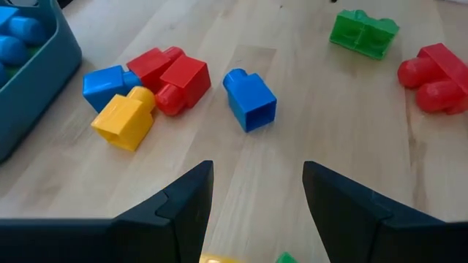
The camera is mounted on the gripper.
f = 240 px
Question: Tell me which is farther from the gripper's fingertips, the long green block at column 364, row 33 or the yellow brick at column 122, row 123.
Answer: The long green block.

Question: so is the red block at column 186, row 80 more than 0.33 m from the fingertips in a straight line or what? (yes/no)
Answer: No.

